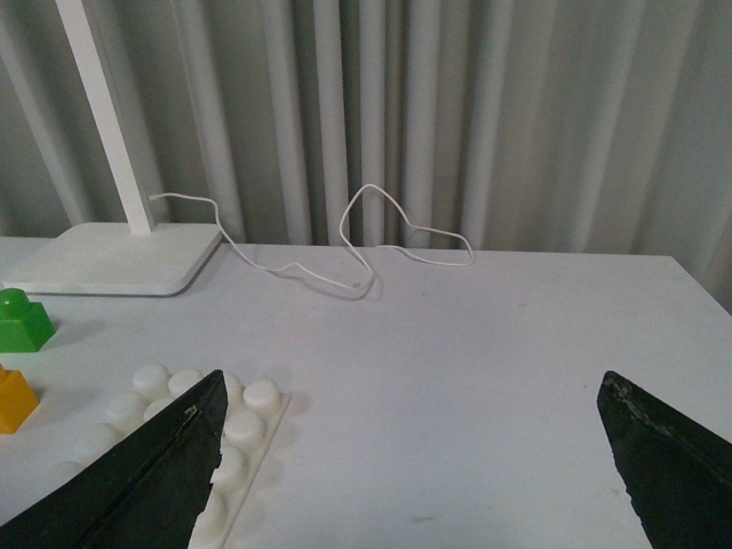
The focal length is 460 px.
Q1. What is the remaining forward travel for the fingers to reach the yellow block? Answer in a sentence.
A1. To be level with the yellow block, the gripper must still advance 17.9 cm.

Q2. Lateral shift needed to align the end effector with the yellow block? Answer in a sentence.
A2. In the left-right direction, the yellow block is displaced from the claw by 27.9 cm left.

